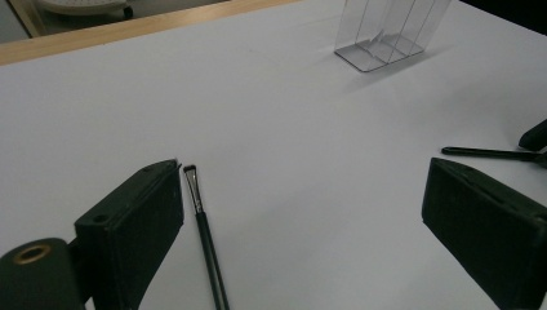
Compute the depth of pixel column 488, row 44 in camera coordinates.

approximately 41.8 centimetres

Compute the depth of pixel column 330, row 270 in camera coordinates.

approximately 18.5 centimetres

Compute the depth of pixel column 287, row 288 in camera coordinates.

approximately 17.6 centimetres

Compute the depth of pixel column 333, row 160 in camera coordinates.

approximately 24.7 centimetres

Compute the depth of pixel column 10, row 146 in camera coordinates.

approximately 23.1 centimetres

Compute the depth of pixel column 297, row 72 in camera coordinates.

approximately 33.1 centimetres

